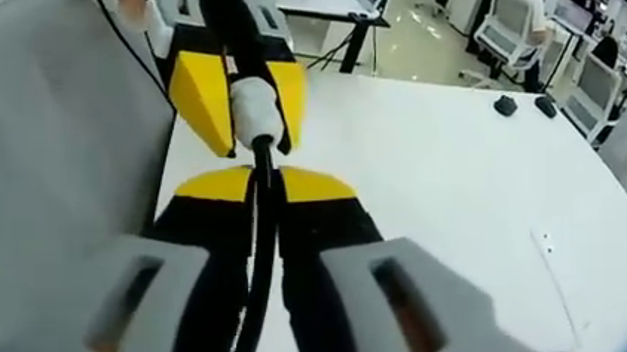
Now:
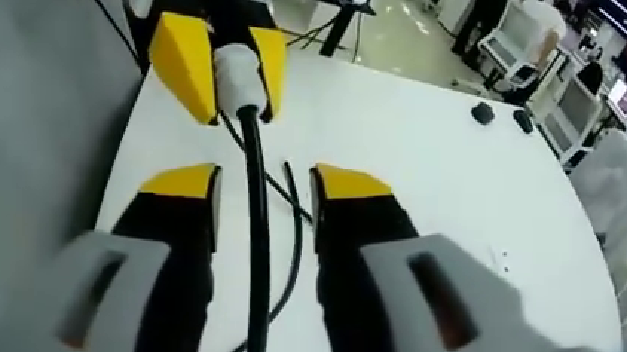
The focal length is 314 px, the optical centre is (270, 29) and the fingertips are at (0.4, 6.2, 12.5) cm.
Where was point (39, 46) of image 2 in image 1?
[73, 93]
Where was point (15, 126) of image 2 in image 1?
[57, 172]
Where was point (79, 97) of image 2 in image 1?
[116, 140]
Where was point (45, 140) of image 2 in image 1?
[87, 183]
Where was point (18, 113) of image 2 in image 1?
[59, 159]
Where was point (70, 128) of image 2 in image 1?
[110, 171]
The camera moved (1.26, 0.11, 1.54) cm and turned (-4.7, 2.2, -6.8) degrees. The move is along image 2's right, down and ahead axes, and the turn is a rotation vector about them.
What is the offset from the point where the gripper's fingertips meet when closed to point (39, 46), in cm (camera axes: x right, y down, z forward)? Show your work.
Same point in image 1: (73, 93)
Lens distortion: too large to triangulate
Depth: about 23.1 cm
Right of the camera: about -21.3 cm
Down from the camera: about 1.6 cm
From the fingertips = (right, down, depth) - fingertips = (-21.3, 1.6, 23.1) - (0.4, 6.2, 12.5) = (-21.7, -4.6, 10.6) cm
Between the fingers? no
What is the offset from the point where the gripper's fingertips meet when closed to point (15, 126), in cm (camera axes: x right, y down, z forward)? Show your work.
Same point in image 1: (57, 172)
Lens distortion: too large to triangulate
Depth: about 19.3 cm
Right of the camera: about -21.9 cm
Down from the camera: about 8.4 cm
From the fingertips = (right, down, depth) - fingertips = (-21.9, 8.4, 19.3) - (0.4, 6.2, 12.5) = (-22.3, 2.2, 6.8) cm
Between the fingers? no
